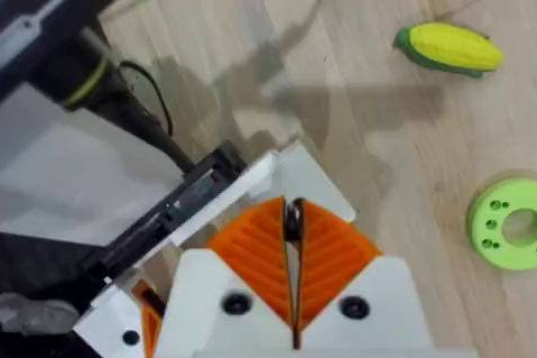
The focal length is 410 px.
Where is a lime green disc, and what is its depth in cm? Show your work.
Position in the image: (519, 223)
Edges: (519, 179), (519, 269)
Size in the image = 269 - 179 = 90 px
Real size ≈ 8.8 cm
Depth = focal length · real size / size in the image = 410 · 8.8 / 90 = 40.1 cm
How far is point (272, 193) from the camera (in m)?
0.225
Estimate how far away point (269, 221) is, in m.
0.176
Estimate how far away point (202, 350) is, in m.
0.118
